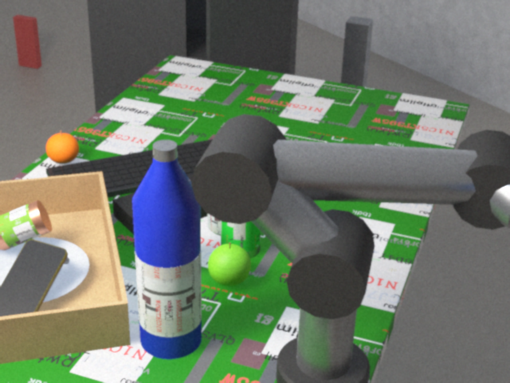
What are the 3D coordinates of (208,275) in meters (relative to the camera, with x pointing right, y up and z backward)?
(-0.074, -0.134, -1.342)

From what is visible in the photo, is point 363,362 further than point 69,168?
No

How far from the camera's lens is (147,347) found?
1176mm

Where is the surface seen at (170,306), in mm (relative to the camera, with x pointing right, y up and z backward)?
(-112, -153, -1124)

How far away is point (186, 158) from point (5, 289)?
1.687 ft

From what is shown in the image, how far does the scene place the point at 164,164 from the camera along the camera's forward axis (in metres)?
1.048

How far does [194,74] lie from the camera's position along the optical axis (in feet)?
6.748

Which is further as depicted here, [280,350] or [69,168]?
[69,168]

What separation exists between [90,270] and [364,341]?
44.8cm

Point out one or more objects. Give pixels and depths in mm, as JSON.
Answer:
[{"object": "phone", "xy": [30, 278], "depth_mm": 1243}]

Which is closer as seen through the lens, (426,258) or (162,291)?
(162,291)

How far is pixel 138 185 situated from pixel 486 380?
4.624 feet

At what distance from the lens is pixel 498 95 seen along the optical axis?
4147 mm

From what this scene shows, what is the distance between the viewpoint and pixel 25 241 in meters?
1.342

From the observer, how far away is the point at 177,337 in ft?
3.784

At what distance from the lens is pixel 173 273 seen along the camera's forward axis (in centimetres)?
109.8

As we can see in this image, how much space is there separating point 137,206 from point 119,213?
0.400 m

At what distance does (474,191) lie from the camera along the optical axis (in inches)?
42.10
